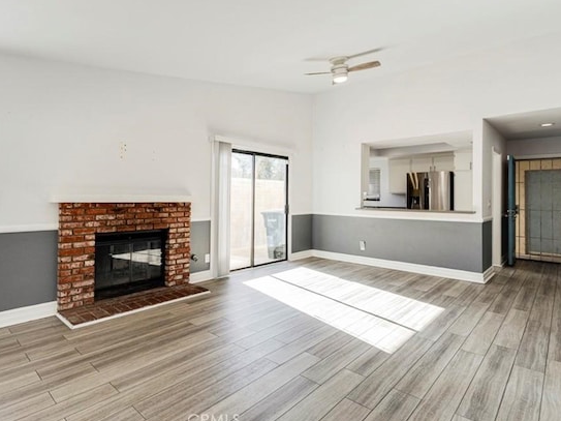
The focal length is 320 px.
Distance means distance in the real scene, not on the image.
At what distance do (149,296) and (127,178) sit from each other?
148cm

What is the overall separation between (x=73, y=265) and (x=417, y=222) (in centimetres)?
490

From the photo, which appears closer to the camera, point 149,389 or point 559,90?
point 149,389

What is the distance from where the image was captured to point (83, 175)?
3567 millimetres

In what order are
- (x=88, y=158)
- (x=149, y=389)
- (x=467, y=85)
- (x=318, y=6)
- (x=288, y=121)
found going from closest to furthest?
1. (x=149, y=389)
2. (x=318, y=6)
3. (x=88, y=158)
4. (x=467, y=85)
5. (x=288, y=121)

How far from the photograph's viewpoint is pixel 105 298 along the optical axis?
3.73m

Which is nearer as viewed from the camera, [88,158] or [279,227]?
[88,158]

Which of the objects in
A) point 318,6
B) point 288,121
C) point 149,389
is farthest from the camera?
point 288,121

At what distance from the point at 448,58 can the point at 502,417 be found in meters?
4.69

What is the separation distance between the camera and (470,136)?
5078 millimetres

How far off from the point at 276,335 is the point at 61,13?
130 inches

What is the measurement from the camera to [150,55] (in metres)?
3.52

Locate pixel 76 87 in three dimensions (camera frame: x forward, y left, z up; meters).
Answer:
(3.49, 2.26, 1.37)

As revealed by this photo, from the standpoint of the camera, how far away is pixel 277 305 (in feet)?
12.1

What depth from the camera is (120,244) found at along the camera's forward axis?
12.8 ft

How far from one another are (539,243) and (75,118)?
27.4 ft

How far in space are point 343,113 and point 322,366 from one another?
191 inches

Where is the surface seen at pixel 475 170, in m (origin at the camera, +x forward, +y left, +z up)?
(4.77, -2.90, 0.60)

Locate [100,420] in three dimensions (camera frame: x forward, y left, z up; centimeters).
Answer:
(179, 102, -118)

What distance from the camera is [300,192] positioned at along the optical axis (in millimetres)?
6340

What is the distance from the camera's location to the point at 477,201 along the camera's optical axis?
473cm

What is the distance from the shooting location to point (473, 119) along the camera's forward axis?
15.5 feet

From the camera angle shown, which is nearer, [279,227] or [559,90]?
[559,90]
